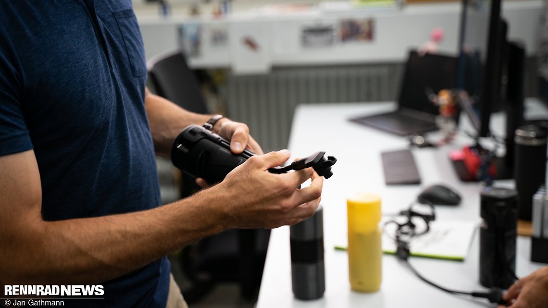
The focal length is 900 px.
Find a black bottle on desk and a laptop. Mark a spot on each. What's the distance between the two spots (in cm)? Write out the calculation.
Black bottle on desk: at (498, 237), depth ≈ 161.3 cm
Laptop: at (416, 95), depth ≈ 287.4 cm
Offset across the image ≈ 34.1 cm
Depth offset = 287.4 - 161.3 = 126.1 cm
Straight-line distance = sqrt(offset across the image^2 + depth offset^2) = sqrt(34.1^2 + 126.1^2) = 130.6 cm
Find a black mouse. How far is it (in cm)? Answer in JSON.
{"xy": [440, 195], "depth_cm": 200.5}
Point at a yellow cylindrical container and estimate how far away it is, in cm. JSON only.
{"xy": [365, 242], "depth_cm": 160.6}
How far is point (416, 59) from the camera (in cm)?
290.5
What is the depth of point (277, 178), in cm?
142.8
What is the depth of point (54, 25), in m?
1.44
